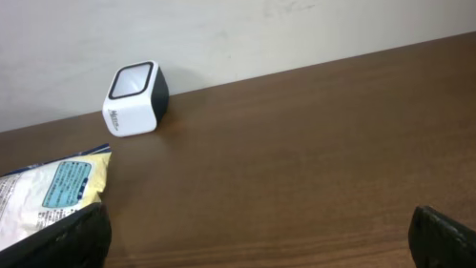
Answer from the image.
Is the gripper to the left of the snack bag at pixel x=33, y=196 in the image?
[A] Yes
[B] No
B
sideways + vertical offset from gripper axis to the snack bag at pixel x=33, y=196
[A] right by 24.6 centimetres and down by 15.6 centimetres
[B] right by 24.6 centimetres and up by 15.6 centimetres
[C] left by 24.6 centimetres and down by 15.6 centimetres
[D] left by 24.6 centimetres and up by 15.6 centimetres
C
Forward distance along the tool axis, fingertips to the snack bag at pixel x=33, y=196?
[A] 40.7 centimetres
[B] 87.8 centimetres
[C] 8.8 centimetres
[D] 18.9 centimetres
D
